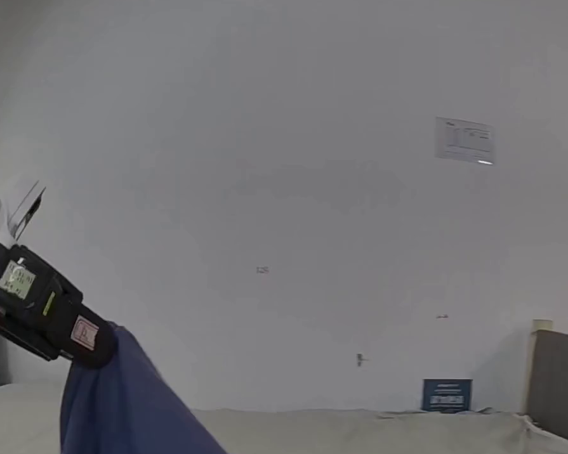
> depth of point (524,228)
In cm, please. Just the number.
108.2
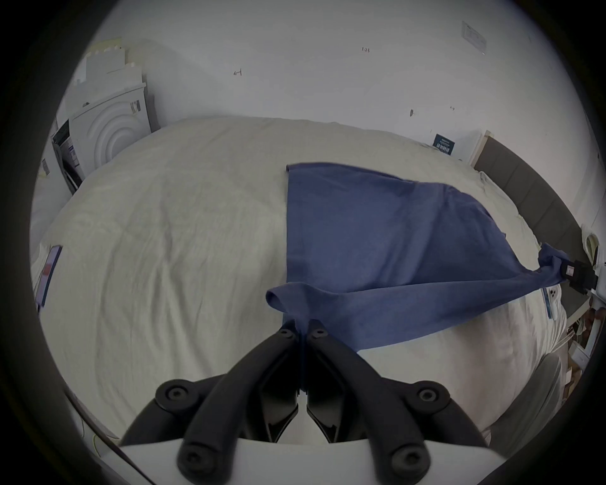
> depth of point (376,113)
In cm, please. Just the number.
76.8
